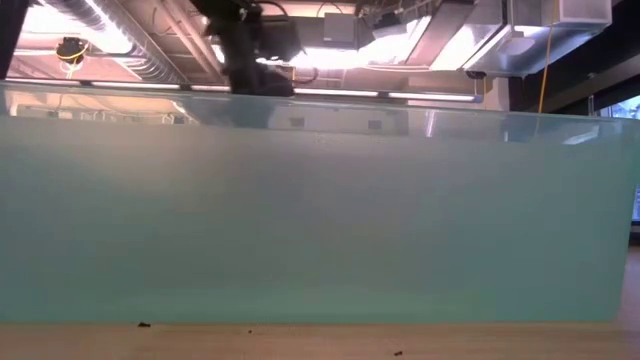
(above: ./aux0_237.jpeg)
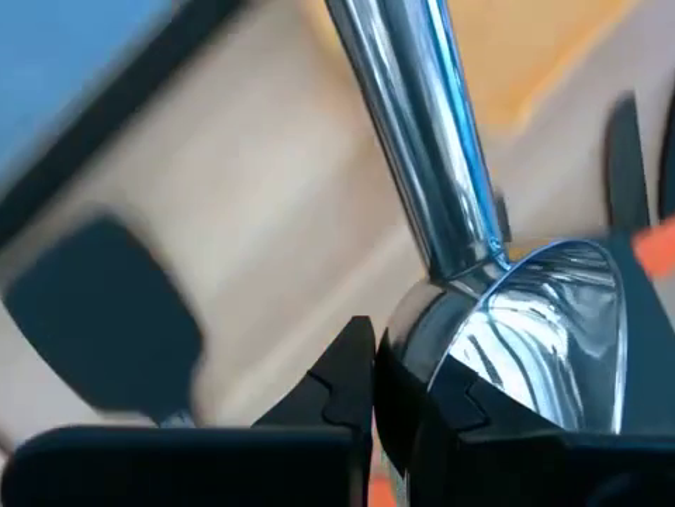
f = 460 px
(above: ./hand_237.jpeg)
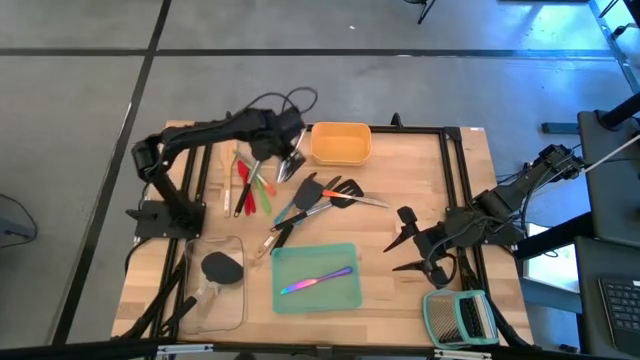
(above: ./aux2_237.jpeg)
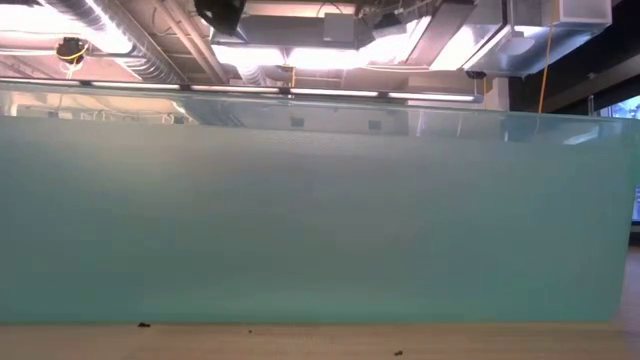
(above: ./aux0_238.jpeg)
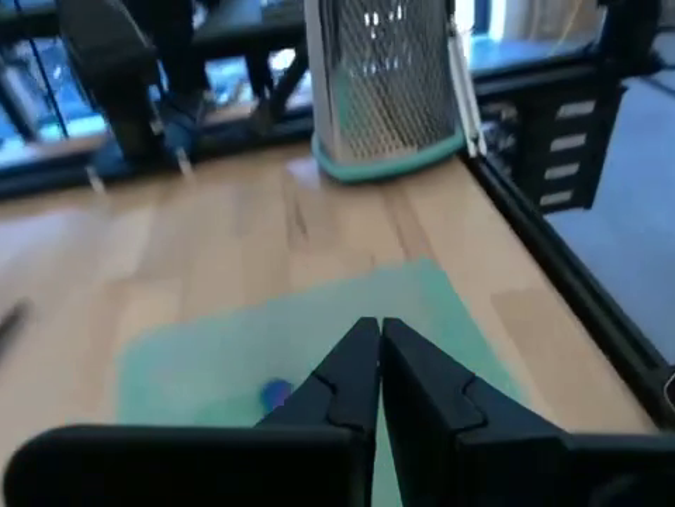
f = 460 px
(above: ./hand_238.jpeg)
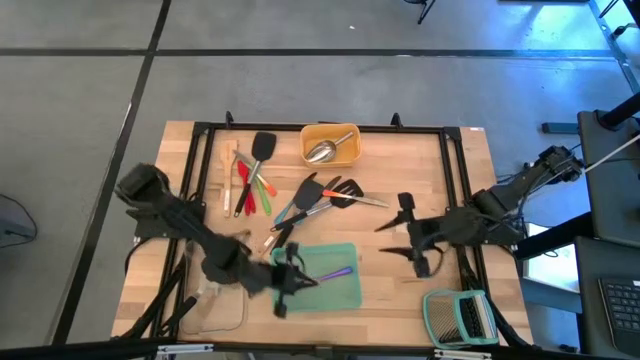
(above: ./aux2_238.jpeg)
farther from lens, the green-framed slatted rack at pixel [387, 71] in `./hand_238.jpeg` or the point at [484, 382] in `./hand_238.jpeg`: green-framed slatted rack at pixel [387, 71] in `./hand_238.jpeg`
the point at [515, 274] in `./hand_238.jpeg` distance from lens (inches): 13.8
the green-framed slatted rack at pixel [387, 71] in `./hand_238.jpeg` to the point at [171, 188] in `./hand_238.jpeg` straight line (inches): 10.8
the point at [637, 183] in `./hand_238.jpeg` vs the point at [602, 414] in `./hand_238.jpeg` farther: point at [637, 183] in `./hand_238.jpeg`
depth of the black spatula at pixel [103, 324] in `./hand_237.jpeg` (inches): 9.4
